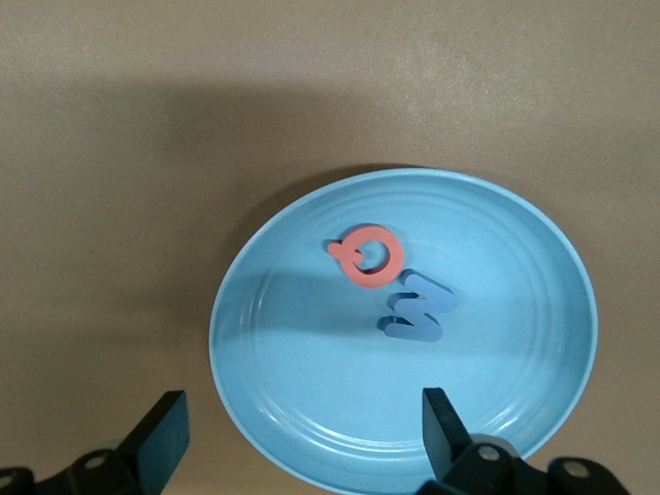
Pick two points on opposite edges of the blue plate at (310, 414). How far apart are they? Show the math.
True size ~ 19.3 cm
Edge pixels: (216, 388), (586, 270)
Size in pixels = sqrt((586 - 216)**2 + (388 - 270)**2) = 388 px
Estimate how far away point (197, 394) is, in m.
0.242
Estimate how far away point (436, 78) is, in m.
0.182
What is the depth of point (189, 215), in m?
0.205
